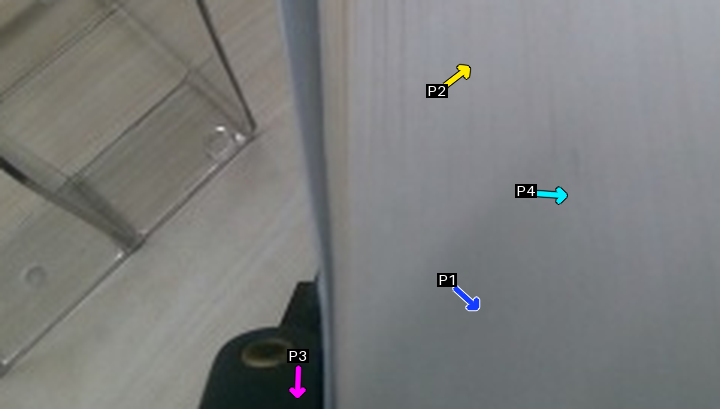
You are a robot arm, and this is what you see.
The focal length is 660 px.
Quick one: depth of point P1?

Around 6.7 centimeters.

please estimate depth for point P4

6.8 centimeters or so.

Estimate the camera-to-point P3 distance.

It's roughly 7.5 centimeters from the lens.

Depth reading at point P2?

7.4 centimeters or so.

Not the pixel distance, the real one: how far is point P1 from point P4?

Just about 1.5 centimeters.

